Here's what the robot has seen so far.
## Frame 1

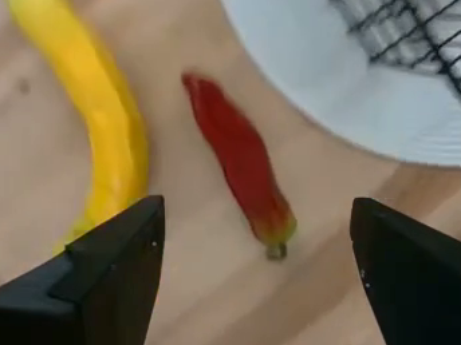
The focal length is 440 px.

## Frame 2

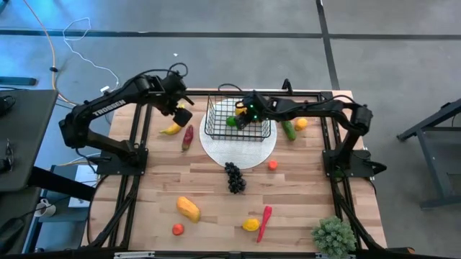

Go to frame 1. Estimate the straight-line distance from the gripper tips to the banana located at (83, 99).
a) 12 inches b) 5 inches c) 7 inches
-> c
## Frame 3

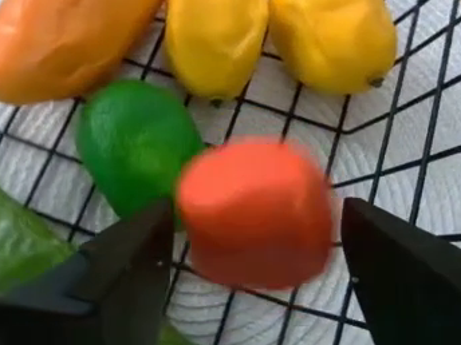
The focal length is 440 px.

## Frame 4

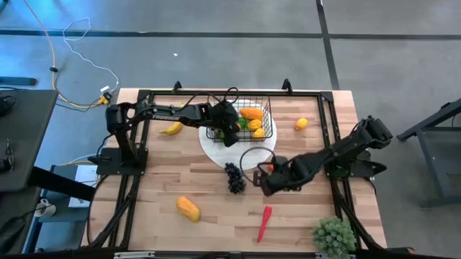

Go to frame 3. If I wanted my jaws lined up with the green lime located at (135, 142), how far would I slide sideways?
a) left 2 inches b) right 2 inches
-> a
